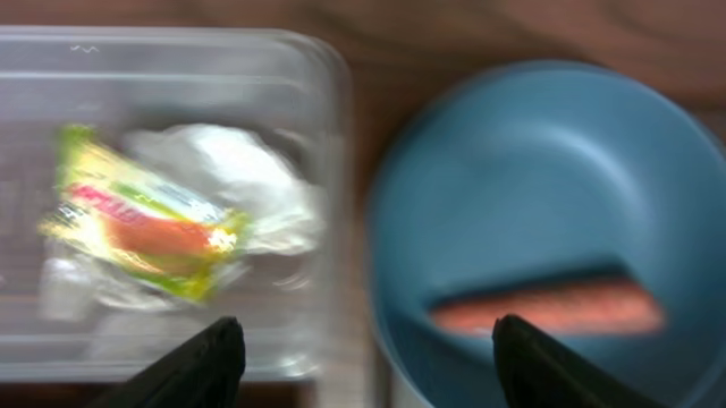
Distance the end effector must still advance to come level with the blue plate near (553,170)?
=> about 148 mm
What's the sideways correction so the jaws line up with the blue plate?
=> right: 119 mm
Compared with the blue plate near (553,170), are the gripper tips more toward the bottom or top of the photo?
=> bottom
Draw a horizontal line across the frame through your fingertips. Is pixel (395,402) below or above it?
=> below
